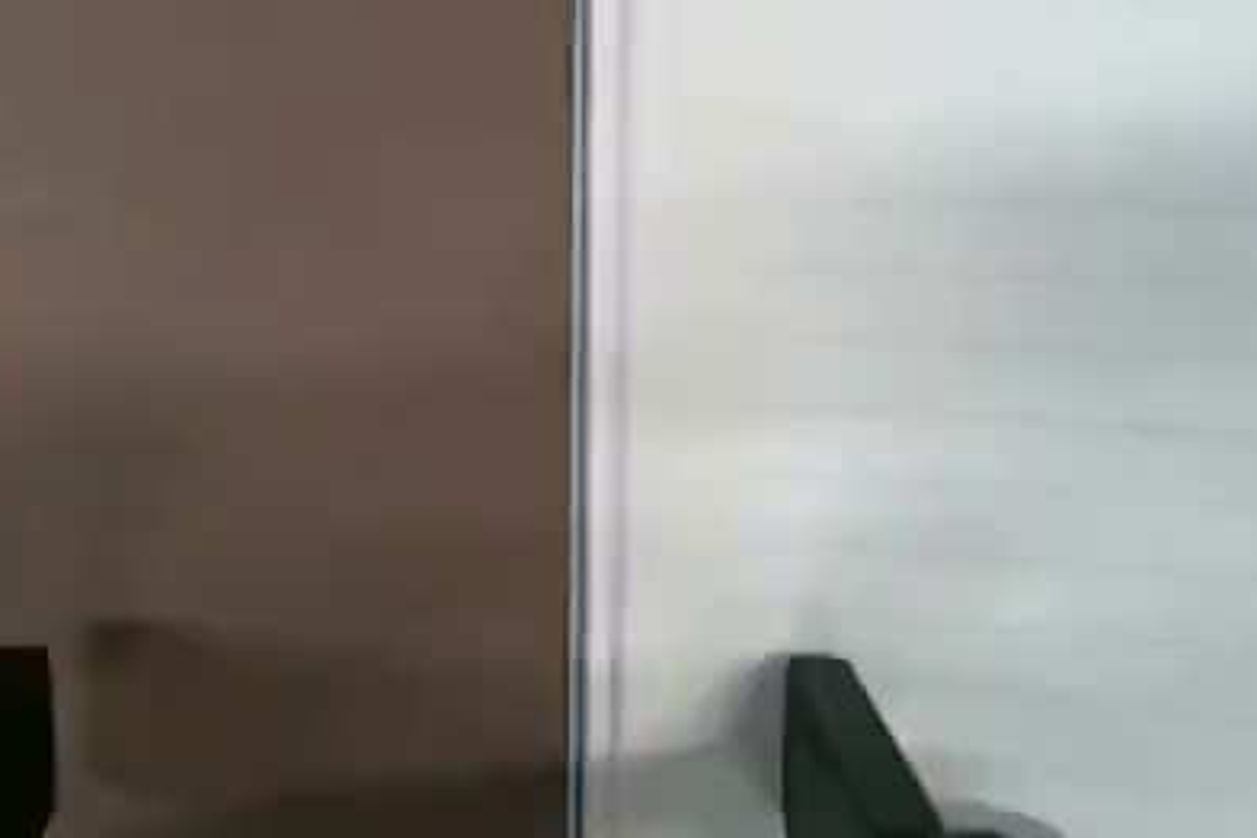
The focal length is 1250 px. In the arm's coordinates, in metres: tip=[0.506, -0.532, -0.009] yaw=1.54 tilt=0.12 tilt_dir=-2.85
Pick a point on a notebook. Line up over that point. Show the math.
Notebook: pixel (1041, 273)
Where the gripper would land: (422, 669)
Gap right in the picture ≈ 0.071 m
Gap up in the picture ≈ 0.050 m
Picture right, in the arm's axes = (cos(yaw), sin(yaw)) = (cos(1.54), sin(1.54)) = (0.031, 1.000)
Picture up, in the arm's axes = (-sin(yaw), cos(yaw)) = (-1.000, 0.031)
Move = gap right * picture right + gap up * picture up = 0.071 * (0.031, 1.000) + 0.050 * (-1.000, 0.031) = (-0.048, 0.073) m
Goal = tip + move = (0.506, -0.532) + (-0.048, 0.073) = (0.458, -0.459) m
Length of the move = sqrt((-0.048)^2 + 0.073^2) = 0.087 m
Lined up before the move (within 0.02 m)? 0.087 >= 0.02, so no
